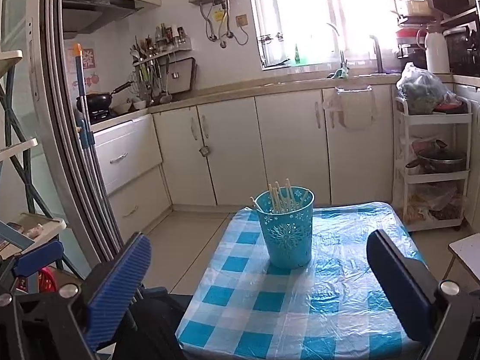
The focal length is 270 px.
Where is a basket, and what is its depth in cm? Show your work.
Position in the image: (286, 232)
Edges: (260, 226), (312, 228)
Size in the image = sqrt((312 - 260)**2 + (228 - 226)**2) = 52 px
Actual size ~ 11.0 cm
Depth = focal length * actual size / size in the image = 270 * 11.0 / 52 = 57.1 cm
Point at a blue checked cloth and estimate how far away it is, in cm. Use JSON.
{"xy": [270, 338], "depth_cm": 38.7}
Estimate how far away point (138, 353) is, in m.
0.330
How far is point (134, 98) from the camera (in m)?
2.034
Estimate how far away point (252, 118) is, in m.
1.477
